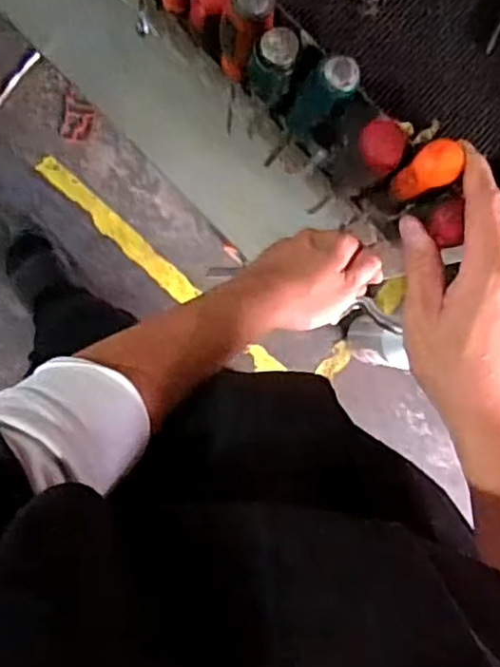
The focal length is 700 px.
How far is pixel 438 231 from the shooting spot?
1.257ft

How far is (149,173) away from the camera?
54.29 inches

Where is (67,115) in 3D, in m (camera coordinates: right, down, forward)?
(-0.356, -0.427, 1.361)

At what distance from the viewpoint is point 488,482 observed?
1.207ft

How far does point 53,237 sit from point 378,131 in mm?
1088

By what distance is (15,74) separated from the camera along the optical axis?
1.349 m

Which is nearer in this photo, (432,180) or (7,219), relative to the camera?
(432,180)

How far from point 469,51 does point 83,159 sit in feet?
3.482

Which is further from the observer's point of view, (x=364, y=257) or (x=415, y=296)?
(x=364, y=257)

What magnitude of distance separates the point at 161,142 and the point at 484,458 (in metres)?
0.874

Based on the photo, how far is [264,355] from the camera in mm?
1419

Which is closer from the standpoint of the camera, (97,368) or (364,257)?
(97,368)

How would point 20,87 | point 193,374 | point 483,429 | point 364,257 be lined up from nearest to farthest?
1. point 483,429
2. point 193,374
3. point 364,257
4. point 20,87

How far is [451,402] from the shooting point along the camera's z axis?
1.211 feet

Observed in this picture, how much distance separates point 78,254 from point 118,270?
0.274ft

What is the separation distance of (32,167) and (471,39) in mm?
1096

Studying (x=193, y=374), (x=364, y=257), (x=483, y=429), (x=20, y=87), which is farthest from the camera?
(x=20, y=87)

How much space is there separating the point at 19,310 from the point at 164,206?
0.349 metres

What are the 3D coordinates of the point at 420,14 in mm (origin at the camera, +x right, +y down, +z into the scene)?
(109, -204, 435)

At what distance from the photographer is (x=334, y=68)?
0.369 meters

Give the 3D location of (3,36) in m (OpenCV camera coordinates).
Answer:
(-0.478, -0.577, 1.349)

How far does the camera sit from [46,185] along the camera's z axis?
136.8cm

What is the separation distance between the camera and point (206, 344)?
430mm
